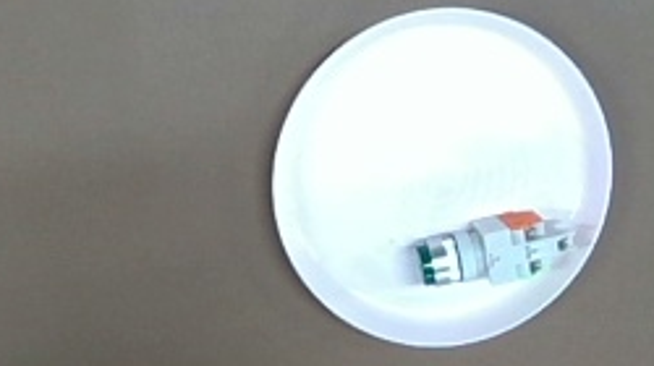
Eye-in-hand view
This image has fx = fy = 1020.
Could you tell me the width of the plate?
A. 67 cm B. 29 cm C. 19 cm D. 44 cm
C. 19 cm

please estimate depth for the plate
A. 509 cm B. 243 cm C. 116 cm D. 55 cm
D. 55 cm

